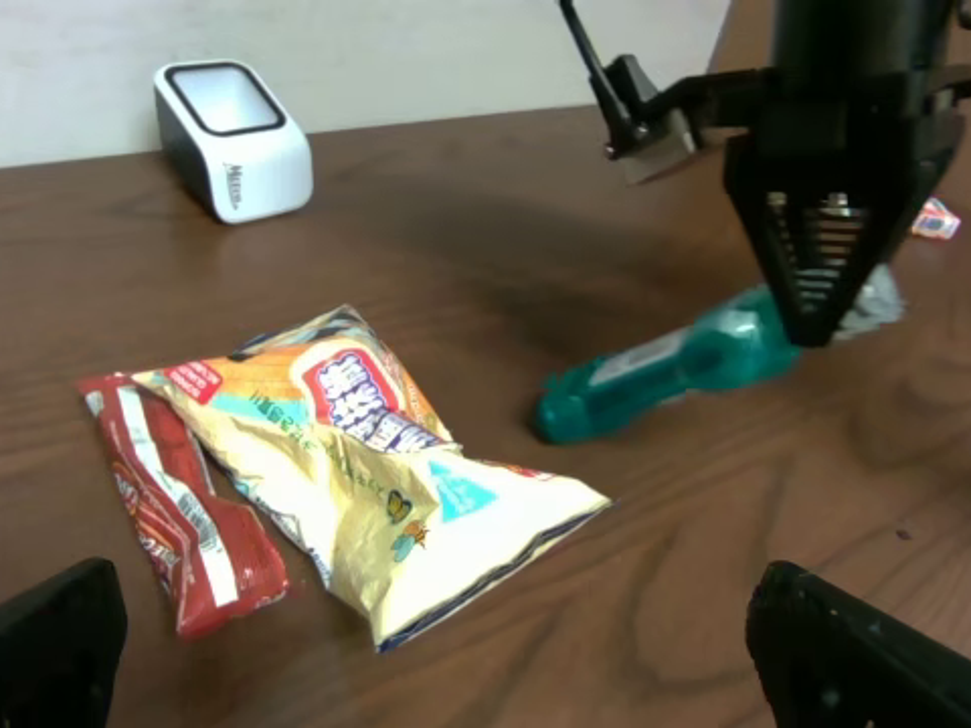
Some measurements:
- Should the end effector go left or right so it's aligned with the red packet at pixel x=199, y=532? Answer in a sentence.
- To reach the red packet at pixel x=199, y=532, the hand has to go left.
- Along the line the hand is pointing, how far ahead of the fingertips does the teal Listerine bottle lie? Answer in a sentence.
- Measured along the approach axis, the fingertips are short of the teal Listerine bottle by 197 millimeters.
- How far forward of the tool tip is the cream snack bag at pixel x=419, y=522, along the tool axis? Answer in a sentence.
- In the gripper's forward direction, the gap from the tips to the cream snack bag measures 122 millimeters.
- What's the remaining forward stroke to the red packet at pixel x=199, y=532? Answer in a sentence.
- The approach depth from the fingertips to the red packet at pixel x=199, y=532 is about 137 millimeters.
- Where is the cream snack bag left-right relative to the gripper fingers, and how far? Answer in a sentence.
- For the fingers to line up with the cream snack bag, the hand should shift 4 millimeters left.
- Estimate how far the teal Listerine bottle sits to the left or right of the gripper tips. Answer in a sentence.
- The side-to-side move that centers the gripper on the teal Listerine bottle is 135 millimeters right.
